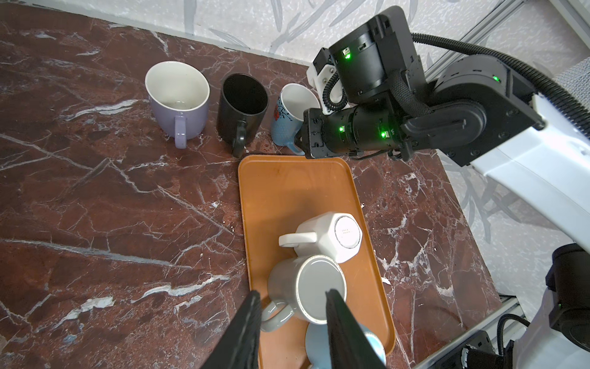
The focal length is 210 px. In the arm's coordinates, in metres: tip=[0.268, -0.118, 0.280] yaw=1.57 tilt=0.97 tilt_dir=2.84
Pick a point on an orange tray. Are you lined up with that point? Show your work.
Orange tray: at (287, 191)
Spot straight below the gripper: (221, 293)
Error right in the image ~ 0.104 m
Error up in the image ~ 0.173 m
Image right, in the arm's axes = (cos(yaw), sin(yaw)) = (cos(1.57), sin(1.57)) = (0.001, 1.000)
Image up, in the arm's axes = (-sin(yaw), cos(yaw)) = (-1.000, 0.001)
Move = error right * image right + error up * image up = 0.104 * (0.001, 1.000) + 0.173 * (-1.000, 0.001) = (-0.173, 0.104) m
New position = tip + move = (0.268, -0.118) + (-0.173, 0.104) = (0.095, -0.014) m
Length of the move = sqrt((-0.173)**2 + 0.104**2) = 0.202 m
Lined up (within 0.02 m)? 0.202 >= 0.02, so no
